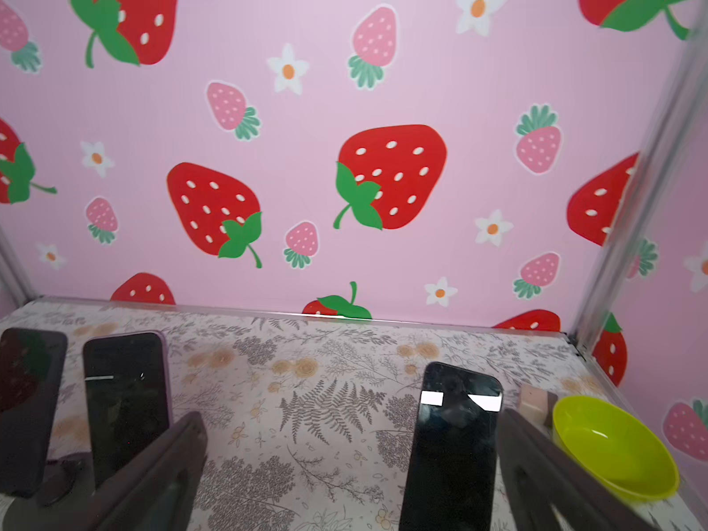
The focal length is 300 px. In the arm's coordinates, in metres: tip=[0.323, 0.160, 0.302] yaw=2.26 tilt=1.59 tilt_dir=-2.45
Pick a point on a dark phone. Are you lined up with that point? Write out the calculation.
Dark phone: at (127, 391)
Where the gripper would land if lowered straight down: below the image
Gap right in the image ≈ -0.212 m
Gap up in the image ≈ 0.146 m
Image right, in the arm's axes = (cos(yaw), sin(yaw)) = (cos(2.26), sin(2.26)) = (-0.636, 0.772)
Image up, in the arm's axes = (-sin(yaw), cos(yaw)) = (-0.772, -0.636)
Move = gap right × image right + gap up × image up = -0.212 × (-0.636, 0.772) + 0.146 × (-0.772, -0.636) = (0.022, -0.257) m
New position = tip + move = (0.323, 0.160) + (0.022, -0.257) = (0.345, -0.097) m
Length of the move = √(0.022² + (-0.257)²) = 0.258 m
Lined up (within 0.02 m)? 0.258 ≥ 0.02, so no
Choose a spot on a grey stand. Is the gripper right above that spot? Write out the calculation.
Grey stand: at (62, 496)
Where the gripper would land if lowered straight down: below the image
Gap right in the image ≈ -0.321 m
Gap up in the image ≈ 0.135 m
Image right, in the arm's axes = (cos(yaw), sin(yaw)) = (cos(2.26), sin(2.26)) = (-0.636, 0.772)
Image up, in the arm's axes = (-sin(yaw), cos(yaw)) = (-0.772, -0.636)
Move = gap right × image right + gap up × image up = -0.321 × (-0.636, 0.772) + 0.135 × (-0.772, -0.636) = (0.100, -0.334) m
New position = tip + move = (0.323, 0.160) + (0.100, -0.334) = (0.423, -0.174) m
Length of the move = √(0.100² + (-0.334)²) = 0.349 m
Lined up (within 0.02 m)? 0.349 ≥ 0.02, so no
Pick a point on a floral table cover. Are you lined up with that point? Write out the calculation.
Floral table cover: at (301, 391)
Where the gripper would land if lowered straight down: below the image
Gap right in the image ≈ -0.071 m
Gap up in the image ≈ 0.267 m
Image right, in the arm's axes = (cos(yaw), sin(yaw)) = (cos(2.26), sin(2.26)) = (-0.636, 0.772)
Image up, in the arm's axes = (-sin(yaw), cos(yaw)) = (-0.772, -0.636)
Move = gap right × image right + gap up × image up = -0.071 × (-0.636, 0.772) + 0.267 × (-0.772, -0.636) = (-0.161, -0.225) m
New position = tip + move = (0.323, 0.160) + (-0.161, -0.225) = (0.162, -0.065) m
Length of the move = √((-0.161)² + (-0.225)²) = 0.277 m
Lined up (within 0.02 m)? 0.277 ≥ 0.02, so no
